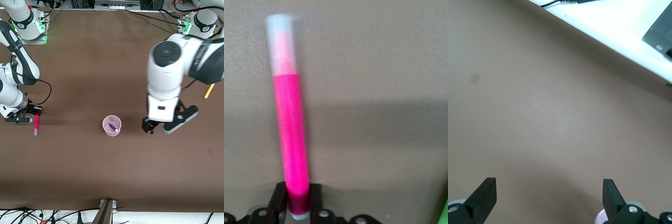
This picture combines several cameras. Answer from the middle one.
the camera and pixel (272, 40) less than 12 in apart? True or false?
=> True
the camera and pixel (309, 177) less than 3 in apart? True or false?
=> False
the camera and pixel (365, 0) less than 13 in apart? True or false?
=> True
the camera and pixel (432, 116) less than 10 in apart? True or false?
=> True
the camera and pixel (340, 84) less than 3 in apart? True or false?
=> False
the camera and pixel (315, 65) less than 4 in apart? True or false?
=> False
